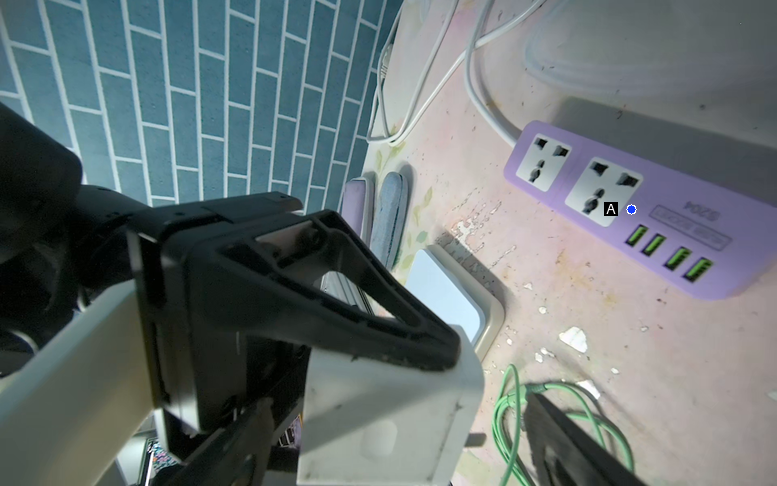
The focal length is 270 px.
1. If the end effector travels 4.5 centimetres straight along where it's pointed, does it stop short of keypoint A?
Yes
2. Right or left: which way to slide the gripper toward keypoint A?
Right
